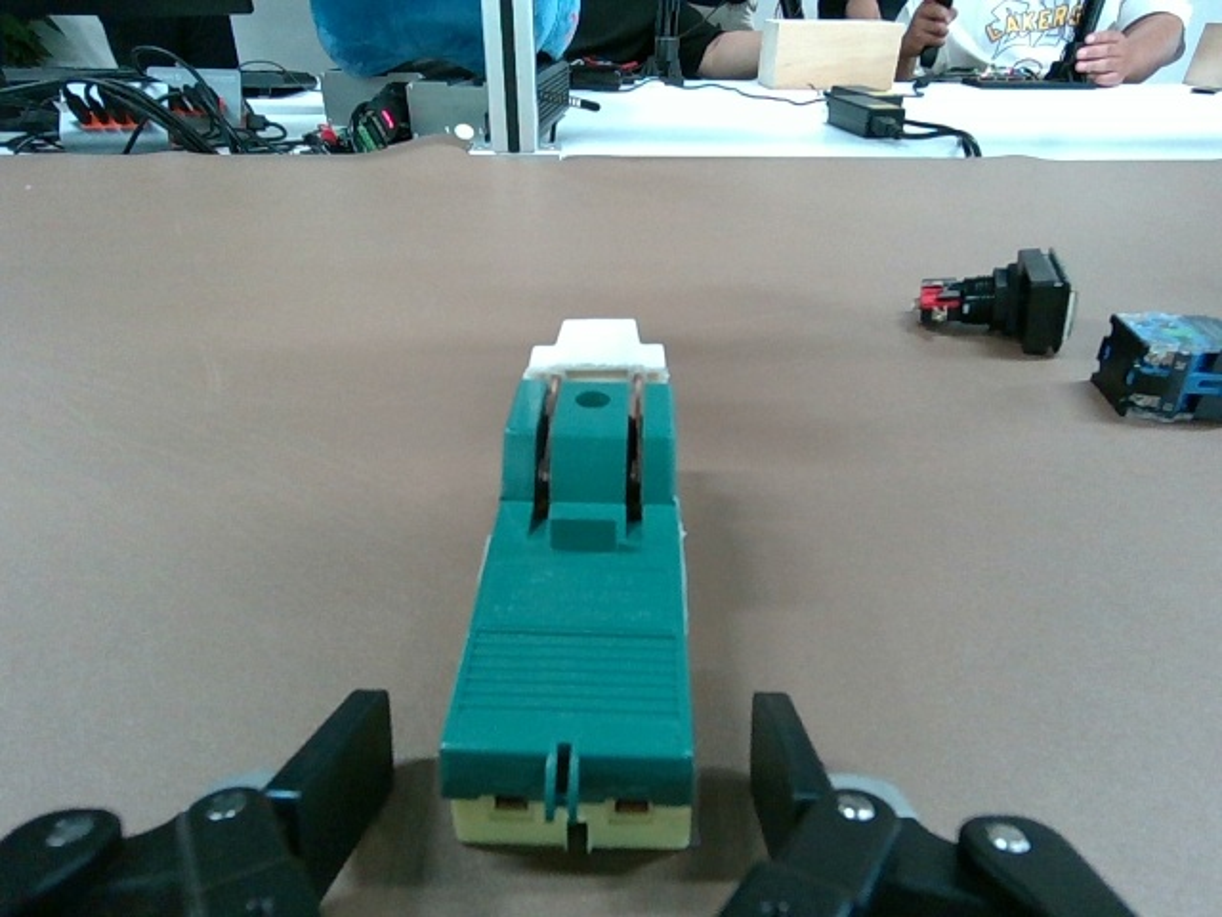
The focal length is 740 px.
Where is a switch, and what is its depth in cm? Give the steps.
Pixel: (575, 621)
Opposite edges: (480, 585), (686, 585)
Span in the image = 686 − 480 = 206 px
True span ≈ 4.2 cm
Depth = focal length × true span ÷ span in the image = 740 × 4.2 ÷ 206 = 15.1 cm
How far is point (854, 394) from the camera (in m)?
0.292
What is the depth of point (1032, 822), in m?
0.103
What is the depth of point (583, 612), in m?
0.147
